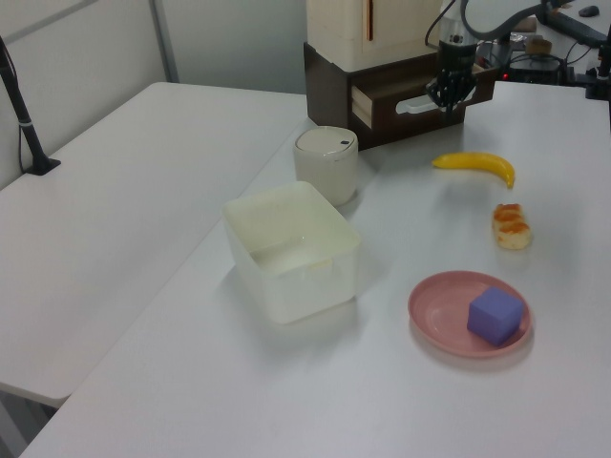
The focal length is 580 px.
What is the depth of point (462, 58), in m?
1.149
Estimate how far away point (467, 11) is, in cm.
99.1
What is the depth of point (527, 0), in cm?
93.3
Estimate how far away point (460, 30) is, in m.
1.107
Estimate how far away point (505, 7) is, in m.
0.952
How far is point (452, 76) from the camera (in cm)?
119.8
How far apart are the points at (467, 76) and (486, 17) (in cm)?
24.7
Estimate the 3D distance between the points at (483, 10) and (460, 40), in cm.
15.1
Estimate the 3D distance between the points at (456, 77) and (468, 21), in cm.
21.4
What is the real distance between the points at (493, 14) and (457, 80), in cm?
24.9
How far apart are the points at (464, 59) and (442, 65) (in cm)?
4.5
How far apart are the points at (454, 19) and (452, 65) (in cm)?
9.3
